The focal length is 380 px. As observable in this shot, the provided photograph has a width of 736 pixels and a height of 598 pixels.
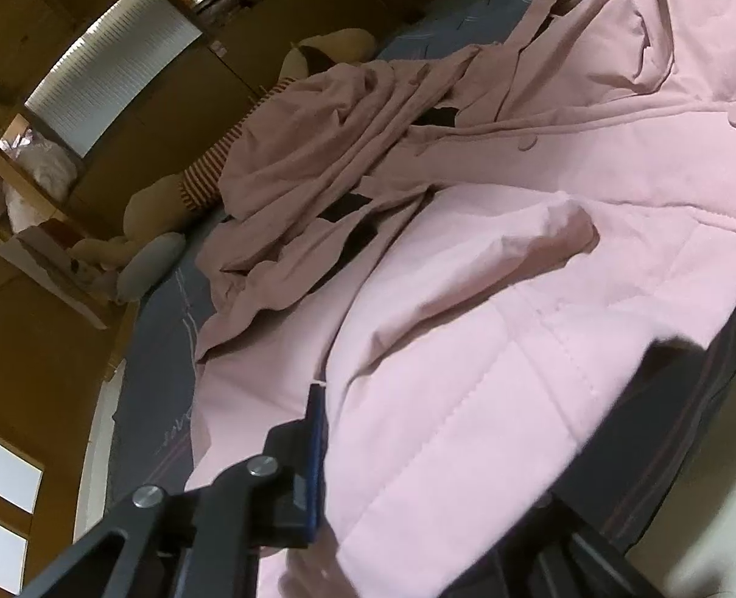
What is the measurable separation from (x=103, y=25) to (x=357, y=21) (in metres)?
1.093

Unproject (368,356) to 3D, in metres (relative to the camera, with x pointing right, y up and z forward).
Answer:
(0.000, -0.014, 0.093)

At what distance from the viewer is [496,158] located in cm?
25.4

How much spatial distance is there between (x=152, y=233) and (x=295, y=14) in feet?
3.482

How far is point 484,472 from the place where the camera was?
0.057 m

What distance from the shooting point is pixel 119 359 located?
0.801m

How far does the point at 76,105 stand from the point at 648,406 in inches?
68.88

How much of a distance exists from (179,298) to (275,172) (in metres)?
0.442

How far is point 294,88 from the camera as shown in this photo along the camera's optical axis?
18.44 inches

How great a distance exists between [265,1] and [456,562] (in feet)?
5.610

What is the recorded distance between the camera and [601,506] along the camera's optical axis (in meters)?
0.110

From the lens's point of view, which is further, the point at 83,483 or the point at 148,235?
the point at 148,235

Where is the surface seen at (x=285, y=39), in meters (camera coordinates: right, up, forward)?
(-0.312, 1.051, 1.234)

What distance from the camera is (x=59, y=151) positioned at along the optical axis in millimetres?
1002

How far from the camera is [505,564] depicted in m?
0.051

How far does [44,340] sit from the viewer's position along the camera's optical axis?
59.2cm

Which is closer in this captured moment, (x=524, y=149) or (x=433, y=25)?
(x=524, y=149)

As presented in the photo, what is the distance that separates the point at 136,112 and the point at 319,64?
2.382ft

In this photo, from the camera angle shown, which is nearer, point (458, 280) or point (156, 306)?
point (458, 280)

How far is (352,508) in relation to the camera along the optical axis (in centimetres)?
6.8

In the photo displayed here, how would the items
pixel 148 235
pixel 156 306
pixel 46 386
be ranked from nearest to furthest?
pixel 46 386 < pixel 156 306 < pixel 148 235

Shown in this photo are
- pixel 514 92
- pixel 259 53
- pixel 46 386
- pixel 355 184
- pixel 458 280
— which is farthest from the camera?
pixel 259 53

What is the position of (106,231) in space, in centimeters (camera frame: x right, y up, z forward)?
(-100.9, 26.9, 119.2)
